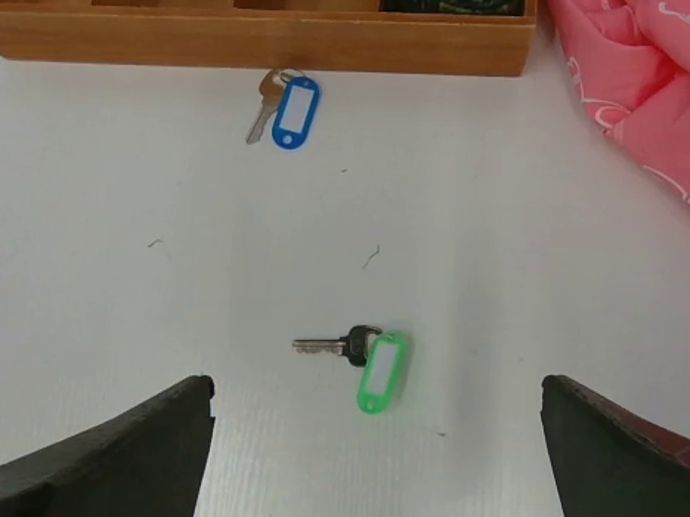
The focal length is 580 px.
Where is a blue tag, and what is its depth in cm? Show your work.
Location: (300, 98)
Edges: (284, 149), (308, 77)
Size in the image = sqrt((308 - 284)**2 + (149 - 77)**2) = 76 px
Physical size ~ 4.9 cm
Distance from the camera = focal length * physical size / size in the image = 580 * 4.9 / 76 = 37.4 cm
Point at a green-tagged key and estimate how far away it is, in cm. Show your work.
Location: (389, 349)
Edges: (370, 414), (395, 332)
Size in the image = sqrt((395 - 370)**2 + (414 - 332)**2) = 86 px
Physical size ~ 4.8 cm
Distance from the camera = focal length * physical size / size in the image = 580 * 4.8 / 86 = 32.4 cm
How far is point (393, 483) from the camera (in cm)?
32.3
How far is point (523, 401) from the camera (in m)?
0.327
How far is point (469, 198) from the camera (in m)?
0.349
